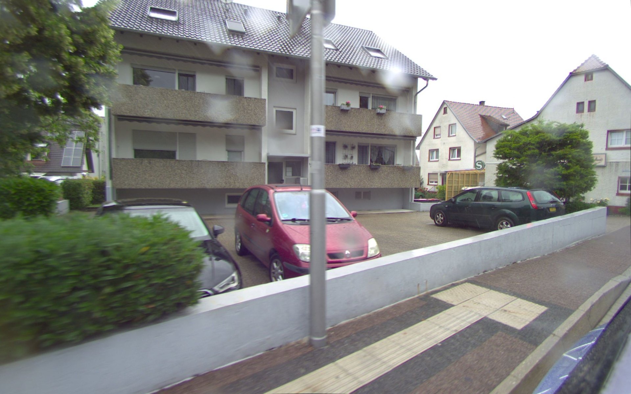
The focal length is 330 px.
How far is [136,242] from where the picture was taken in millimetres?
5604

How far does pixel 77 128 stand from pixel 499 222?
29071 mm

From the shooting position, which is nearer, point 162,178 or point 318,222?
point 318,222

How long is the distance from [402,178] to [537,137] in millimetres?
7325

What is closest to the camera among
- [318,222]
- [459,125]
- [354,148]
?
[318,222]

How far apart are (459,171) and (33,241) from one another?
31.8 m

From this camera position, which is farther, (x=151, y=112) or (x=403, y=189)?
(x=403, y=189)

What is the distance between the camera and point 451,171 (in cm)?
3018

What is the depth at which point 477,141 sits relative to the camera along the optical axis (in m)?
33.6

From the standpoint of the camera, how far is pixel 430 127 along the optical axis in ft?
130

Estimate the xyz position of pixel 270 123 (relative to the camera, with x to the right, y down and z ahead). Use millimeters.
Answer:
(-2057, -3382, 16407)

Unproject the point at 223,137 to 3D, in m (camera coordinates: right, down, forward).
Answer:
(-4.20, -2.59, 15.62)

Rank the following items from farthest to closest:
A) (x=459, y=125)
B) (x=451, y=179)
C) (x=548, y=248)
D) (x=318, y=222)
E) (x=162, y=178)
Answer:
(x=459, y=125) > (x=451, y=179) > (x=162, y=178) > (x=548, y=248) > (x=318, y=222)

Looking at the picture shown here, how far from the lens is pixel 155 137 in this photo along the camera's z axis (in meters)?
14.6

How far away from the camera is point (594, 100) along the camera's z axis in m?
21.6

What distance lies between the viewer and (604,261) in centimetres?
626

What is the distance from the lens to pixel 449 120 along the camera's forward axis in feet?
121

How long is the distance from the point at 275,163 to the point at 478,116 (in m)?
29.2

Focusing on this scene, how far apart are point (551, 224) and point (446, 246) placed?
2.39 m

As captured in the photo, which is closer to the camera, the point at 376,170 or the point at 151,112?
the point at 151,112

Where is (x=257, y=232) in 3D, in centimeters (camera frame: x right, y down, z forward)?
(-97, 69, 589)

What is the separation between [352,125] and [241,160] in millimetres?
5750

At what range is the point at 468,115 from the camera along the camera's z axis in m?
35.9
